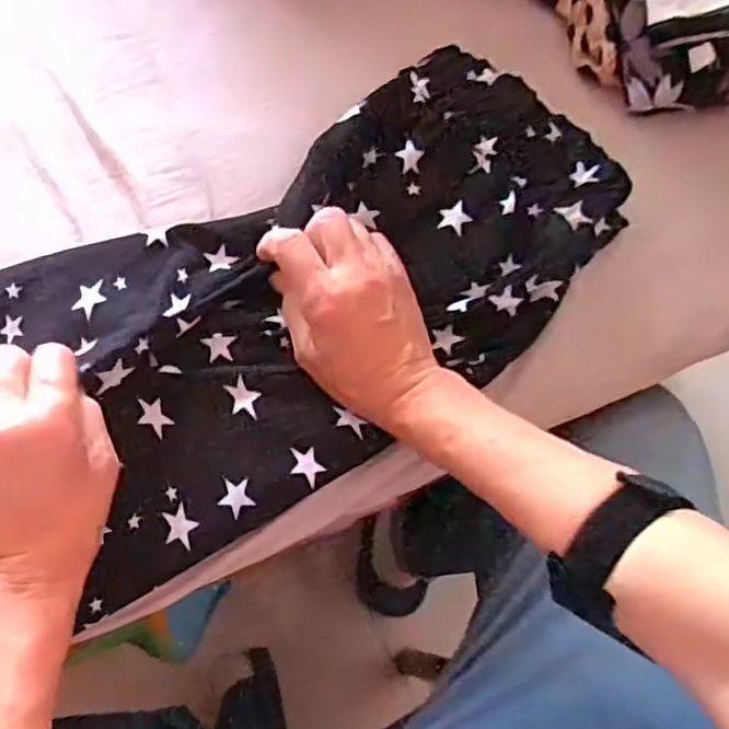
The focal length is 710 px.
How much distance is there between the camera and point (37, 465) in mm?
317

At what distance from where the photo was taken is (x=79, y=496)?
0.330 metres

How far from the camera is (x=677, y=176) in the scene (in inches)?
20.79

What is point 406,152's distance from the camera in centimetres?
47.8

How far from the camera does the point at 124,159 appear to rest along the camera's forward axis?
1.565 feet

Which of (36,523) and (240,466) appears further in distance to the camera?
(240,466)

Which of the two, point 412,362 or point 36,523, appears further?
point 412,362

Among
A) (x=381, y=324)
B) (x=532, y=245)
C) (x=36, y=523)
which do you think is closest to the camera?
(x=36, y=523)

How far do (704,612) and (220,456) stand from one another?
0.249m

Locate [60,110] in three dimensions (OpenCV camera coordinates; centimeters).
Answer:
(-22.2, -18.5, 48.2)

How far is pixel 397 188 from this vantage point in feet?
1.595

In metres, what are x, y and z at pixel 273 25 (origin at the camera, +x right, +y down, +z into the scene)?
(-0.076, -0.258, 0.541)

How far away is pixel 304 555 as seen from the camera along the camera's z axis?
36.36 inches

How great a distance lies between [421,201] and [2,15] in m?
0.346

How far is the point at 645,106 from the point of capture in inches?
20.45

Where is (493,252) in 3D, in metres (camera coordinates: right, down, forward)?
(0.074, -0.071, 0.482)

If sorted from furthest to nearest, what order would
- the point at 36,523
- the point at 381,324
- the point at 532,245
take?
the point at 532,245, the point at 381,324, the point at 36,523

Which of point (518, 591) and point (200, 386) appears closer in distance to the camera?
point (200, 386)

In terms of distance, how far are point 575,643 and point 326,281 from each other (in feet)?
0.896

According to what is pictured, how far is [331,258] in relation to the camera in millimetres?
431

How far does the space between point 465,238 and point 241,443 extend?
0.196 metres

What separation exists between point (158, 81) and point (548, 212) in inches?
11.25

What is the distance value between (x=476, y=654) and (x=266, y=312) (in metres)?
0.265
